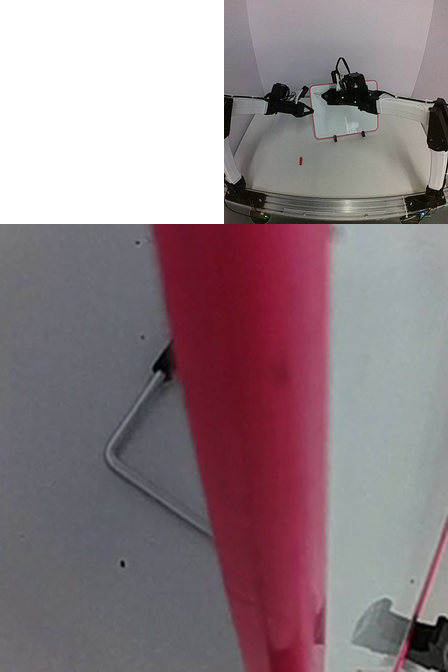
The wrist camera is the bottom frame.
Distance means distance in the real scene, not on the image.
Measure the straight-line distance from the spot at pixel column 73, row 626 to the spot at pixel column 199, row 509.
7.5 centimeters.
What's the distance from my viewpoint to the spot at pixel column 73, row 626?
24.3 centimeters.
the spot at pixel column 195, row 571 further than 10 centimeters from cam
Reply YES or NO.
YES.
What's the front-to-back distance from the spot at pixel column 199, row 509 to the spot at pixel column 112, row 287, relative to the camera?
4.4 centimeters.
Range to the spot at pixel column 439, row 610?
29.3 centimeters.
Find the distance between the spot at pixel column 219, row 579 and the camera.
27.0 centimeters.
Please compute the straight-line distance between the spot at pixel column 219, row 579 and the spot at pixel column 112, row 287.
15.6 centimeters.
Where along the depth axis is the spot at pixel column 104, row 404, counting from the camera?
29.3 centimeters.
